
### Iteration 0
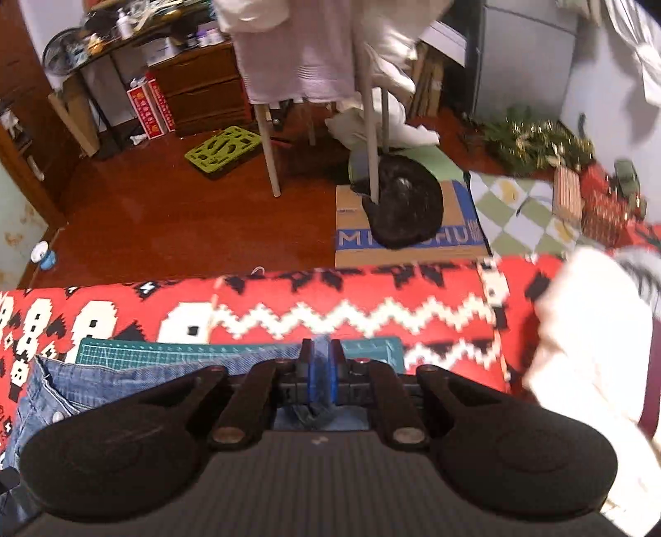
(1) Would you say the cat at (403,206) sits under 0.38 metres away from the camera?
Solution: No.
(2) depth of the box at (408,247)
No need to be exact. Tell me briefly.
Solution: Roughly 0.87 metres.
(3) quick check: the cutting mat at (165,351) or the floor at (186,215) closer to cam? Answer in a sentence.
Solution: The cutting mat is closer.
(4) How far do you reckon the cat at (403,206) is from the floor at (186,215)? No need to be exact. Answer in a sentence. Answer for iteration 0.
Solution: I get 0.81 metres.
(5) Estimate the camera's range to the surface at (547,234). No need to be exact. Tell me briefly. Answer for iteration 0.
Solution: 0.83 metres, roughly.

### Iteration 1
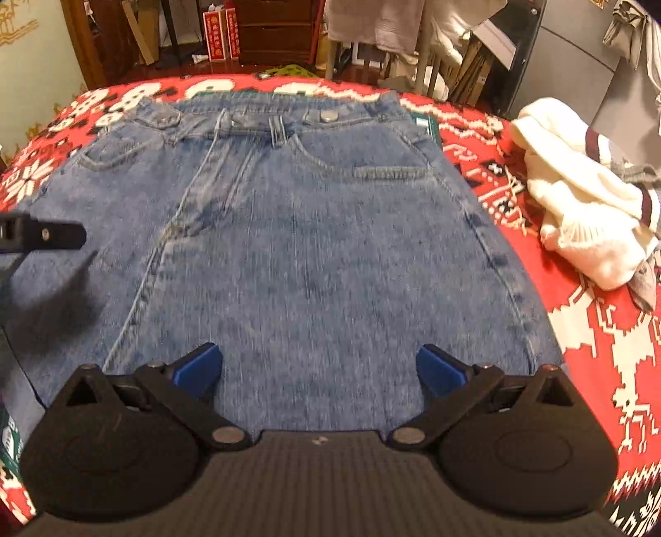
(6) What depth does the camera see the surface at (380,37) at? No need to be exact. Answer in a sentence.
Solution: The depth is 0.71 metres.
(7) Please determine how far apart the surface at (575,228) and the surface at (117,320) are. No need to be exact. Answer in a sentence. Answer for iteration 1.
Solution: My estimate is 0.32 metres.

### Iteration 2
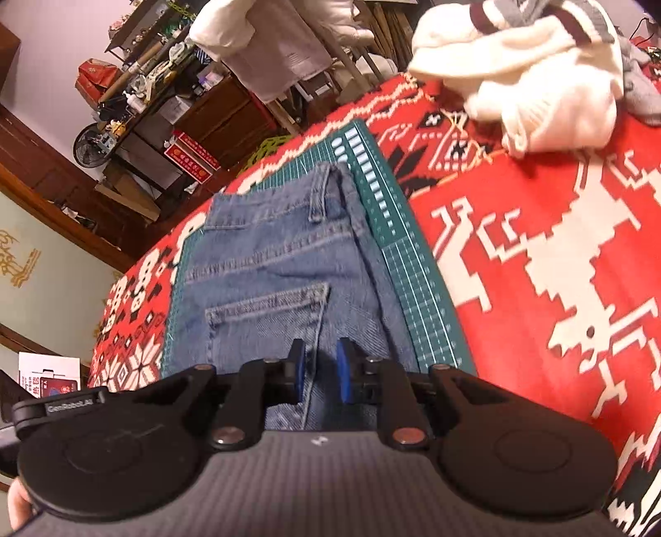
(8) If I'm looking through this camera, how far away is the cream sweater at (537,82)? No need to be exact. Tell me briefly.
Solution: 0.12 metres, roughly.
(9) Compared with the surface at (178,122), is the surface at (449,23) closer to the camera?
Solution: Yes.
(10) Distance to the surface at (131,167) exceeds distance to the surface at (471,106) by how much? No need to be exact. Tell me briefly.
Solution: 1.76 metres.

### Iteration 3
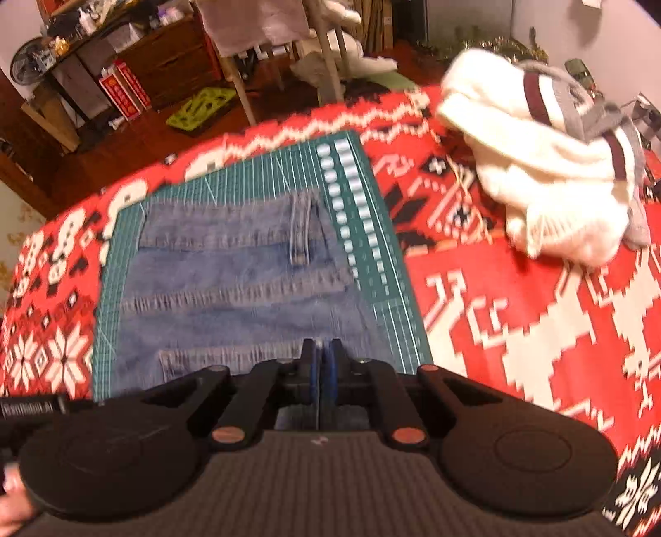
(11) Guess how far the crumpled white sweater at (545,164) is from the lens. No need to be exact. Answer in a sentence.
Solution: It's about 0.16 metres away.
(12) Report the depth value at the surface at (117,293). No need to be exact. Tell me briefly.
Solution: Estimated at 0.26 metres.
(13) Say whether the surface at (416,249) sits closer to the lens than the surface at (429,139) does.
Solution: Yes.
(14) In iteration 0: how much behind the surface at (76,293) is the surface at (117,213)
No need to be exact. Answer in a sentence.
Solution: That's about 0.95 metres.
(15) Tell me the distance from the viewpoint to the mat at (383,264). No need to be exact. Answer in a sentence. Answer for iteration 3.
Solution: It's roughly 0.22 metres from the lens.

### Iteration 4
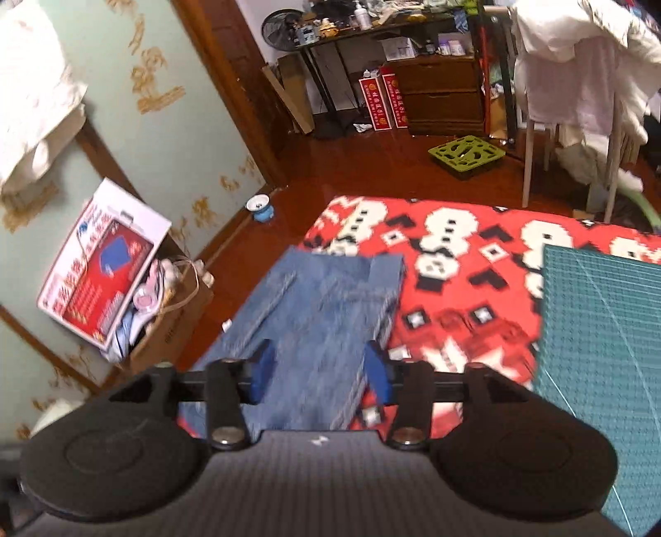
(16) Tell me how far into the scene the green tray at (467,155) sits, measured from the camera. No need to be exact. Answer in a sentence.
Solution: It's 1.31 metres away.
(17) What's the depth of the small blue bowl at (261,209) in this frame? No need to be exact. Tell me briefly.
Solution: Around 1.64 metres.
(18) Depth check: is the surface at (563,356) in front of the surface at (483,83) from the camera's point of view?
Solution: Yes.
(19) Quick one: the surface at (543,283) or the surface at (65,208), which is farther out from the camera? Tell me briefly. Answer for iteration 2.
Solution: The surface at (65,208), I'd say.

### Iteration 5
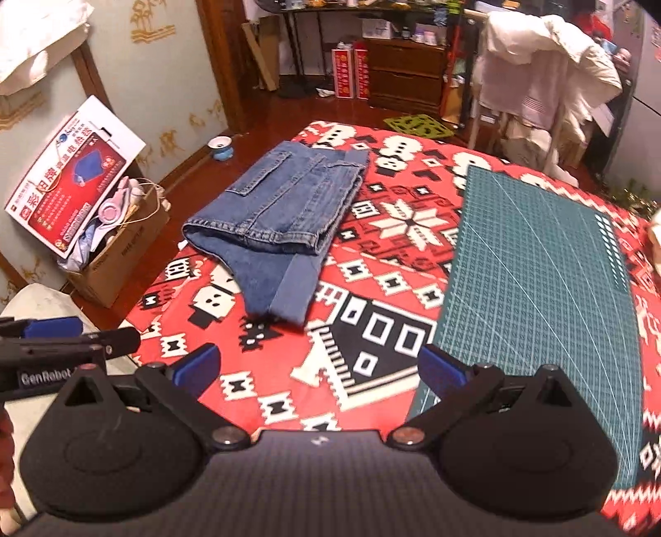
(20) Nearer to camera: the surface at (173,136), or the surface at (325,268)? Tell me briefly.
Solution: The surface at (325,268).
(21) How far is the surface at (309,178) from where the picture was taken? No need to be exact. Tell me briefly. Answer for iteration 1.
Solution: 0.22 metres.
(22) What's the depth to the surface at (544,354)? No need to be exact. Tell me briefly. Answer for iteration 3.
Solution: Looks like 0.16 metres.
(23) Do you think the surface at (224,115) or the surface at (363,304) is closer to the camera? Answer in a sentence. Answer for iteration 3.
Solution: The closer one is the surface at (363,304).
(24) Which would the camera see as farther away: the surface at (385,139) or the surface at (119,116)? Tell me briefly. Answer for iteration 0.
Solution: the surface at (119,116)
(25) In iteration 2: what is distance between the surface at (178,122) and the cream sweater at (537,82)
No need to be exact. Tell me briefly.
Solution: Somewhere around 1.95 metres.
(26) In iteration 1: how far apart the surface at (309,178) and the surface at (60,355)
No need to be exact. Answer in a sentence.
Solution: They're about 0.22 metres apart.
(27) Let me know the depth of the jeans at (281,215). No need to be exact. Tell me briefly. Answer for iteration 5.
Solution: Somewhere near 0.37 metres.
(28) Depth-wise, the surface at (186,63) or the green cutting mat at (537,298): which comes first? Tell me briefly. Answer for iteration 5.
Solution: The green cutting mat at (537,298), it seems.
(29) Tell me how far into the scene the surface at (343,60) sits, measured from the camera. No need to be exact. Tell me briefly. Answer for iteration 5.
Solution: Close to 1.72 metres.
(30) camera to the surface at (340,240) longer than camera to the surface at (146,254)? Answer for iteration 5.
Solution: No.
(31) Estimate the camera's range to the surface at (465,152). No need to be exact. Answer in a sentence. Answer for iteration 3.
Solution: It's roughly 0.25 metres from the lens.
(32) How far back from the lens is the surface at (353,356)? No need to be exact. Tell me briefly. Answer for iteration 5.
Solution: 0.28 metres.
